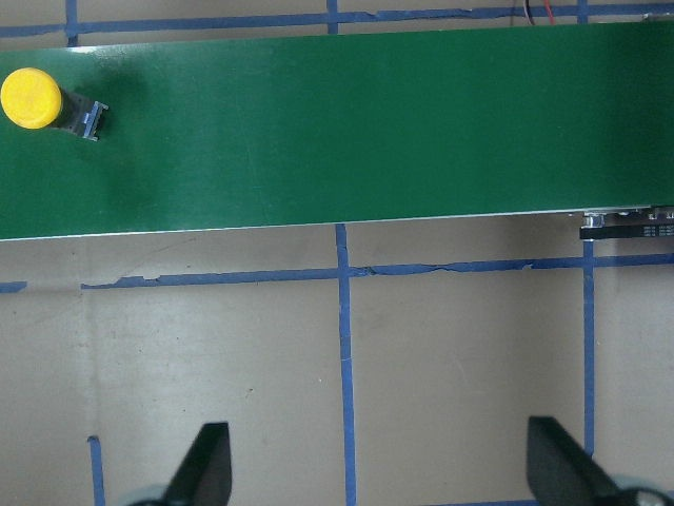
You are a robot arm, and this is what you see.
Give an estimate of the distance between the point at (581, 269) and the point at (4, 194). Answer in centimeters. approx 51.7 centimeters
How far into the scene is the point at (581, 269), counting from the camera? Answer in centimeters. Its depth is about 47.7 centimeters.
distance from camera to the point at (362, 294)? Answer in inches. Close to 18.7 inches.
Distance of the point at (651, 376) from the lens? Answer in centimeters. Roughly 48.6 centimeters.
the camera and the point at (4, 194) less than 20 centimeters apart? No
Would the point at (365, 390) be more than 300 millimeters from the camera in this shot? Yes
